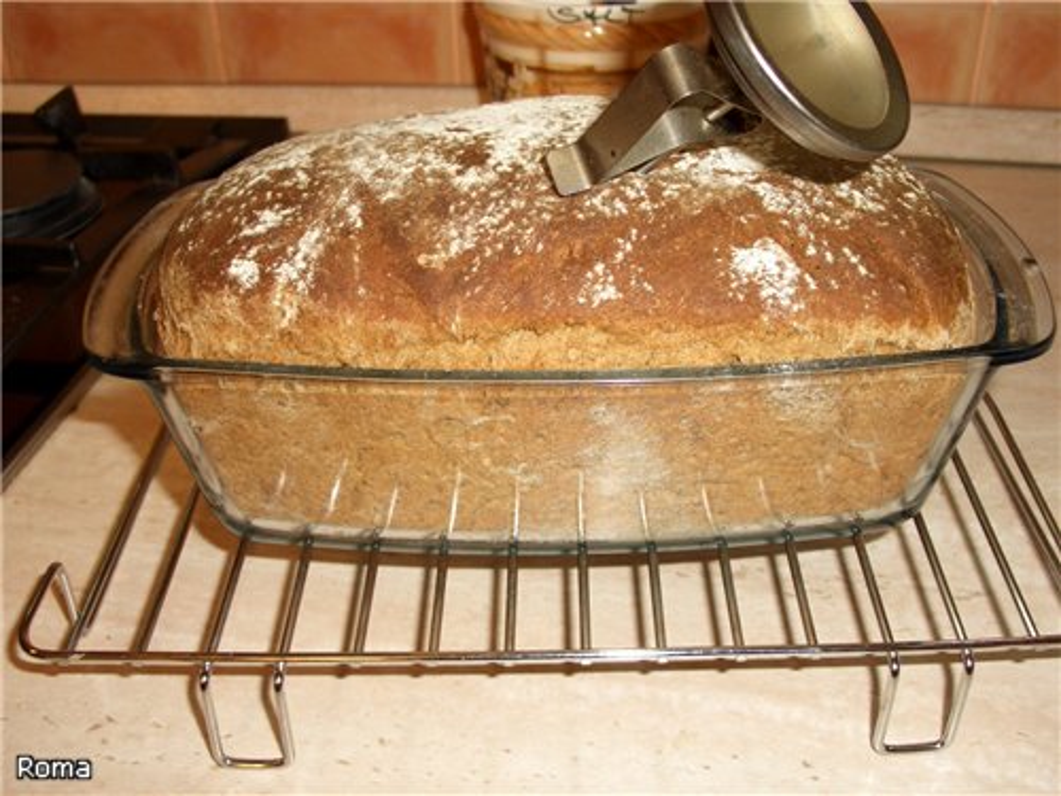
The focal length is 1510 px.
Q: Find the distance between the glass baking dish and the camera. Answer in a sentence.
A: The z-distance from the camera to the glass baking dish is 0.455m.
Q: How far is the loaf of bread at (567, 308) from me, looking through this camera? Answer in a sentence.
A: The loaf of bread at (567, 308) has a depth from the camera of 0.463m.
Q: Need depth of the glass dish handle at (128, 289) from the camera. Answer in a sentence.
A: From the viewpoint of this photo, the glass dish handle at (128, 289) is 0.506m away.
